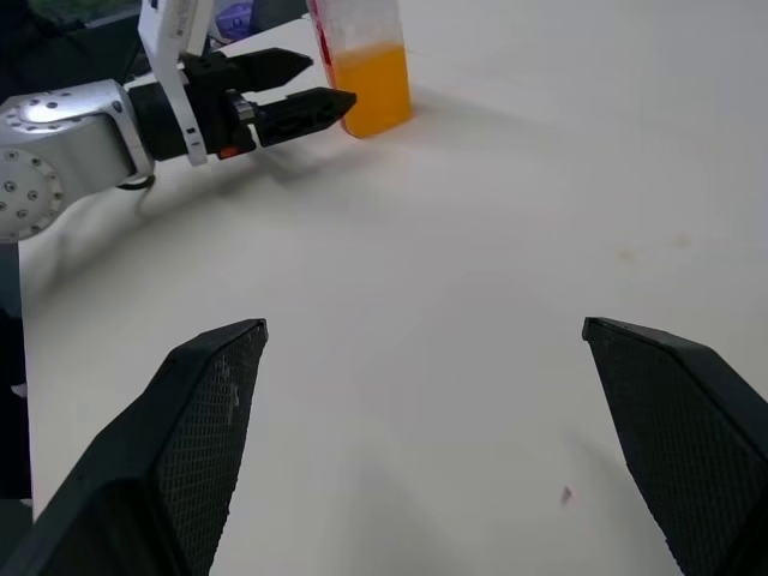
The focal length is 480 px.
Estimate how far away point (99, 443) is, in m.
0.061
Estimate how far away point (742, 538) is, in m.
0.061
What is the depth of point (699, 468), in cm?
6.6
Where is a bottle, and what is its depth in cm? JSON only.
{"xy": [358, 30], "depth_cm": 32.1}
